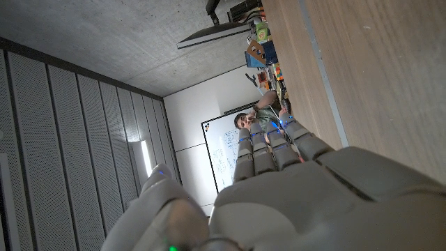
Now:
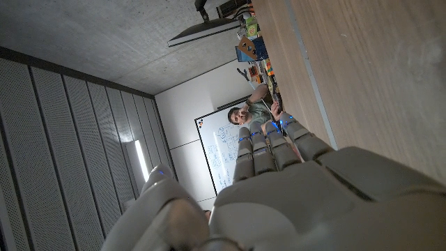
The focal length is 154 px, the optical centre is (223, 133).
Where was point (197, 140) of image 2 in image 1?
[203, 144]
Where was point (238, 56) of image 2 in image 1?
[247, 61]
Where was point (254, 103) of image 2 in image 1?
[262, 109]
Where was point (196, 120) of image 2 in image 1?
[202, 123]
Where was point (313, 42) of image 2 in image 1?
[329, 40]
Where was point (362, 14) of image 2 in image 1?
out of view
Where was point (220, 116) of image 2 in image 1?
[227, 121]
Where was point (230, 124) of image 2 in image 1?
[236, 129]
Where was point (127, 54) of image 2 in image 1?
[139, 57]
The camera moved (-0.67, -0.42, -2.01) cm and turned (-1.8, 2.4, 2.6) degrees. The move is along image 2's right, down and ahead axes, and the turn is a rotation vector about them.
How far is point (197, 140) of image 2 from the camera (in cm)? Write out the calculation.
Match in image 1: (203, 144)
Lens distortion: small
Without the rotation = (203, 144) rotated by (1.8, -2.4, -2.6) degrees = (197, 140)
Parallax in x = 197 - 197 = 0 px, too small to triangulate
Estimated depth ~ 249.6 cm
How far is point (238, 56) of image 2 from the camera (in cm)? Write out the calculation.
Match in image 1: (247, 61)
Lens distortion: small, but non-square pixels can throw off triangulation
Estimated depth ~ 162.8 cm
